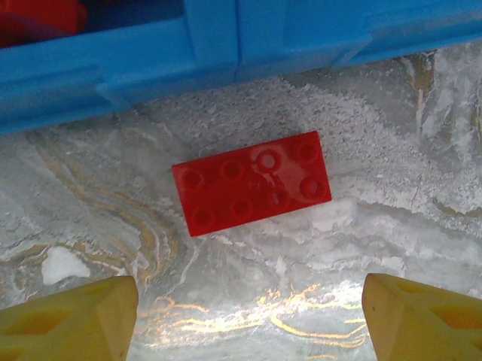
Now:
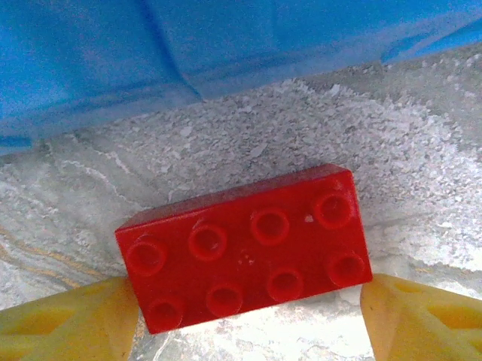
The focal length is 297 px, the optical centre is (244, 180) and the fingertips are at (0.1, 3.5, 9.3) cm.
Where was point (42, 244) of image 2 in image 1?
[107, 187]
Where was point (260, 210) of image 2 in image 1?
[265, 152]
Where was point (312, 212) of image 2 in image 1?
[295, 153]
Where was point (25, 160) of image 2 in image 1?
[100, 127]
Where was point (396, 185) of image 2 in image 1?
[347, 149]
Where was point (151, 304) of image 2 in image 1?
[194, 211]
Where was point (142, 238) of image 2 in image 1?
[191, 169]
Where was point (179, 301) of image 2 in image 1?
[213, 209]
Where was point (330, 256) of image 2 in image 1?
[306, 181]
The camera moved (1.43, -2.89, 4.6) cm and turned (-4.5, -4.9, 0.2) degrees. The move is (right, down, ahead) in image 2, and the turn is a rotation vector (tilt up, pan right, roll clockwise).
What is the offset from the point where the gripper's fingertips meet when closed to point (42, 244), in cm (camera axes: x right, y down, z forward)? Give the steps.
Same point in image 1: (107, 187)
Lens distortion: small
With the camera's turn undone = (107, 187) rotated by (4.5, 4.9, -0.2) degrees = (137, 164)
Parallax in x = 137 - 42 = 95 px
Pixels from centre = 137 - 244 = -107 px
Depth = (focal length × move right - pixels from centre × move ahead) / parallax = (297 × 1.43 - (-107) × 4.6) / 95 = (424.71 - (-492.2)) / 95 = 916.91 / 95 = 9.7 cm
Right of the camera = (x - centre x) × depth / focal length = (42 - 244) × 9.7 / 297 = -6.6 cm
Down from the camera = (y - centre y) × depth / focal length = (244 - 180) × 9.7 / 297 = 2.1 cm
From the fingertips = (right, down, depth) - fingertips = (-6.6, 2.1, 9.7) - (0.1, 3.5, 9.3) = (-6.7, -1.4, 0.4) cm
Between the fingers? no
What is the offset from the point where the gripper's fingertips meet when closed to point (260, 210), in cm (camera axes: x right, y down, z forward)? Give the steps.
Same point in image 1: (265, 152)
Lens distortion: small
With the camera's turn undone = (265, 152) rotated by (4.5, 4.9, -0.2) degrees = (291, 128)
Parallax in y = 128 - 210 = -82 px
Pixels from centre = 128 - 180 = -52 px
Depth = (focal length × move down - pixels from centre × move ahead) / parallax = (297 × (-2.89) - (-52) × 4.6) / (-82) = (-858.33 - (-239.2)) / (-82) = -619.13 / (-82) = 7.6 cm
Right of the camera = (x - centre x) × depth / focal length = (260 - 244) × 7.6 / 297 = 0.4 cm
Down from the camera = (y - centre y) × depth / focal length = (210 - 180) × 7.6 / 297 = 0.8 cm
From the fingertips = (right, down, depth) - fingertips = (0.4, 0.8, 7.6) - (0.1, 3.5, 9.3) = (0.3, -2.7, -1.7) cm
Between the fingers? no
